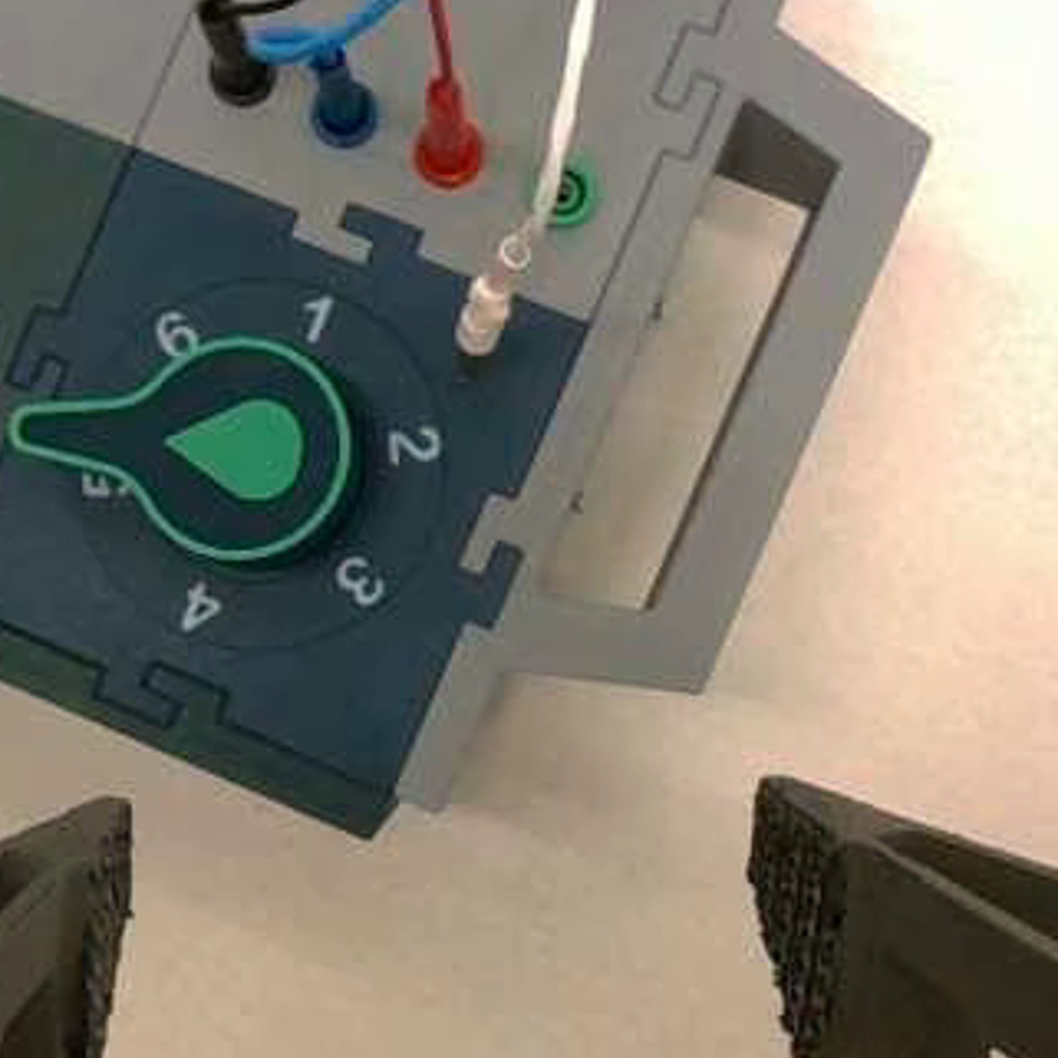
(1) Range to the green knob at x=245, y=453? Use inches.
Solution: Approx. 10.3 in.
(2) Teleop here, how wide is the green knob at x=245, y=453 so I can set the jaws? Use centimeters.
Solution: Approx. 3.6 cm.
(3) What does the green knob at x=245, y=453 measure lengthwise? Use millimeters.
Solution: Approx. 64 mm.
